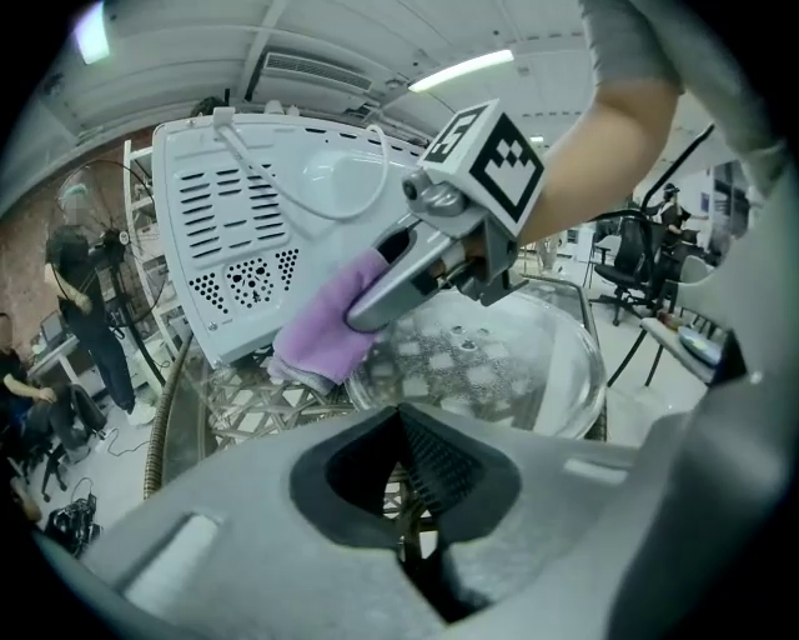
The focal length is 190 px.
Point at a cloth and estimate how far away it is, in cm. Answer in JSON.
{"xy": [317, 351], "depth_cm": 14.1}
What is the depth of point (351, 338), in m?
0.154
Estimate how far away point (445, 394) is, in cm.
14.6
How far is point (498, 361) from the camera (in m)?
0.168
